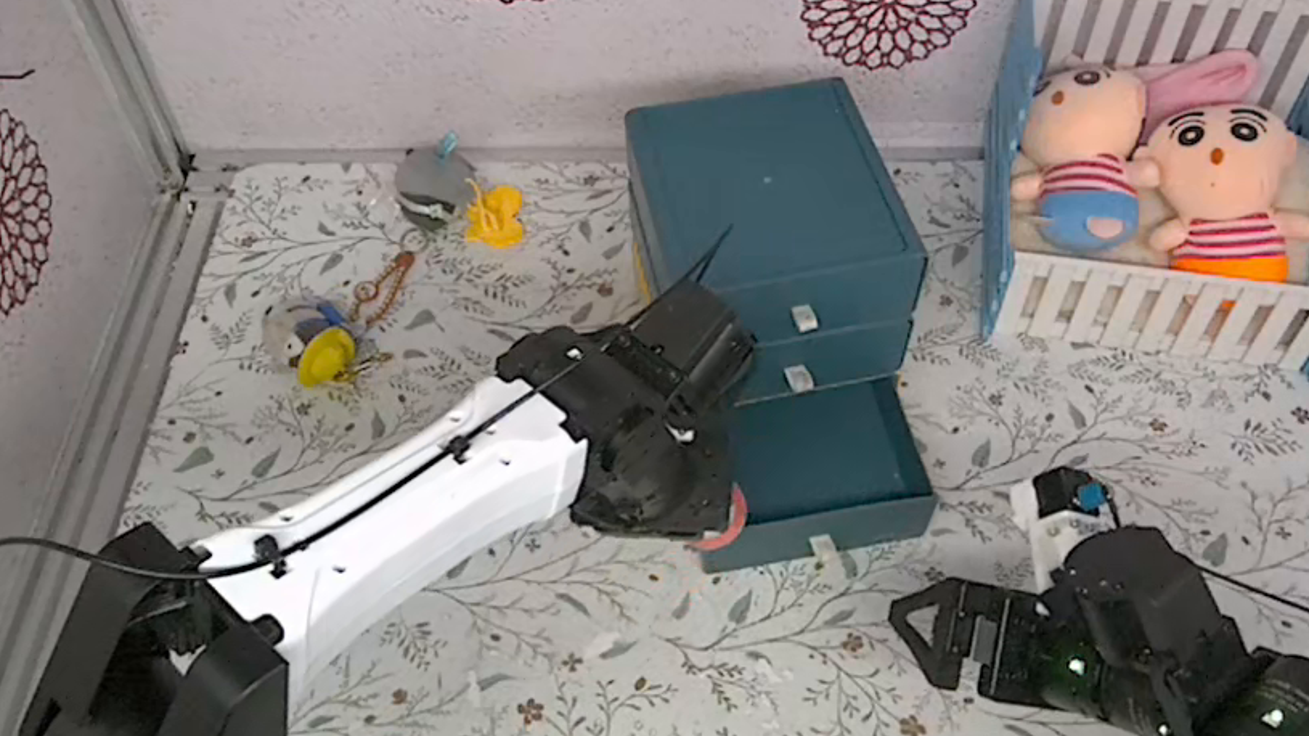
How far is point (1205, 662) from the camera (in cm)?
62.3
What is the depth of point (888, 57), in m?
1.21
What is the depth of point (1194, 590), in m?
0.62
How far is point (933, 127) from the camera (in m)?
1.28
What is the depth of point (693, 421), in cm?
69.3
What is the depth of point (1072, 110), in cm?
107.7
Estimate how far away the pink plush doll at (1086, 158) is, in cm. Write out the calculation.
Actual span ≈ 16.9 cm
Opposite edges: (1086, 68), (1086, 249)
Span in pixels = 249 − 68 = 181 px
Focal length ≈ 1190 px
Depth = focal length × actual span ÷ span in pixels = 1190 × 16.9 ÷ 181 = 111.1 cm
